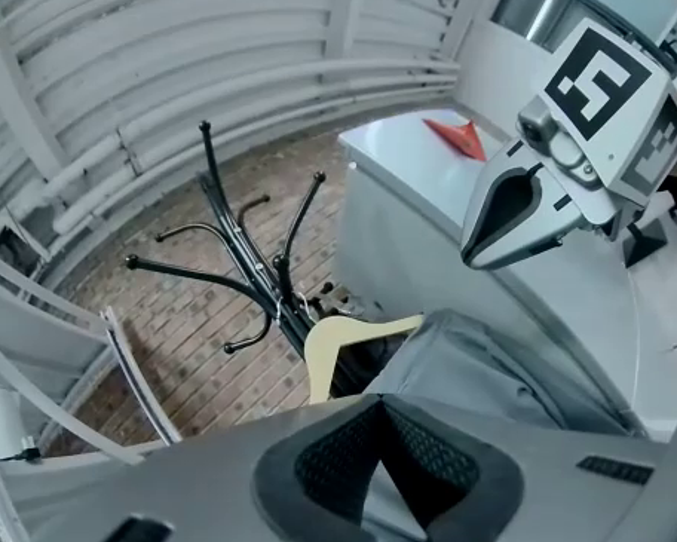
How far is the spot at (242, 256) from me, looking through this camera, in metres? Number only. 0.411
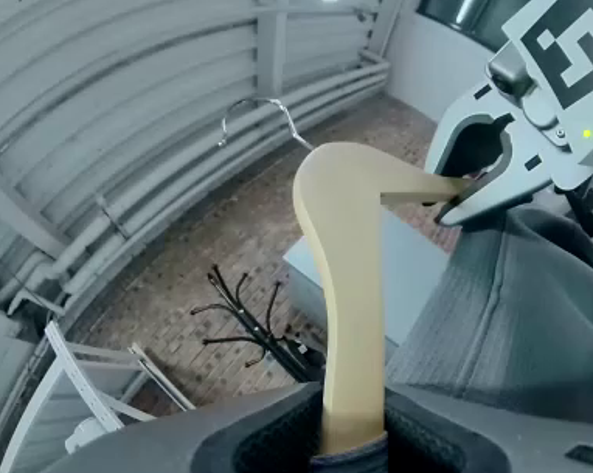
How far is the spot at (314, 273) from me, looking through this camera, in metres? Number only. 0.858
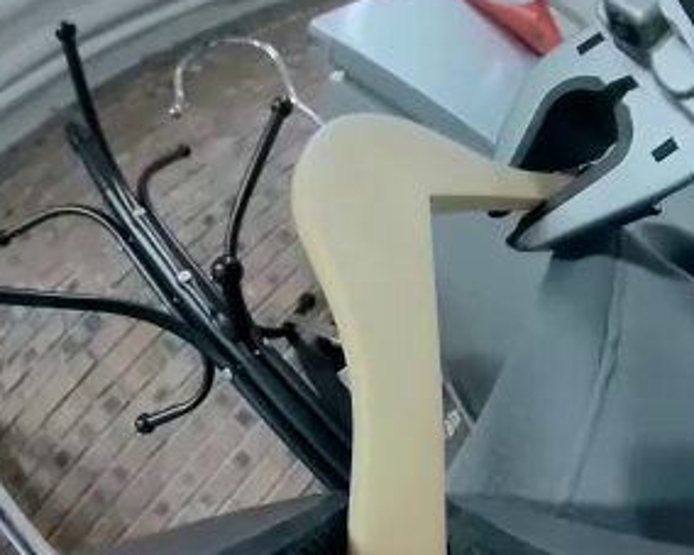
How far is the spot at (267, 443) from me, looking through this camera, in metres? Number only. 0.728
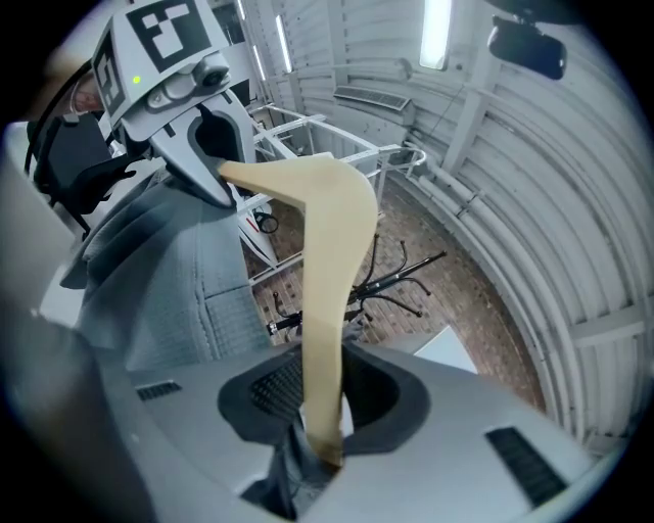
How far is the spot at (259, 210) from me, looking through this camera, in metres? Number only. 1.069
